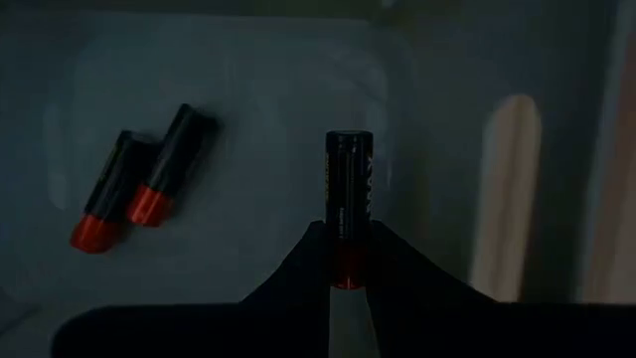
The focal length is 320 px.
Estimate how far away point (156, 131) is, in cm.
12.5
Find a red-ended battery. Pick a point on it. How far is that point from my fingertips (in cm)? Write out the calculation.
Where the fingertips would meet: pixel (350, 238), depth ≈ 11.0 cm
Red-ended battery: pixel (350, 143), depth ≈ 9.4 cm
Forward = object depth − fingertip depth = 9.4 − 11.0 = -1.6 cm
Right of the fingertips ≈ -0.1 cm
Down from the fingertips ≈ -3.0 cm
Straight-line distance = √(forward² + right² + down²) = √((-1.6)² + (-0.1)² + (-3.0)²) = 3.4 cm
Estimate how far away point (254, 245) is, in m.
0.134
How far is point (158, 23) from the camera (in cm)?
11.8
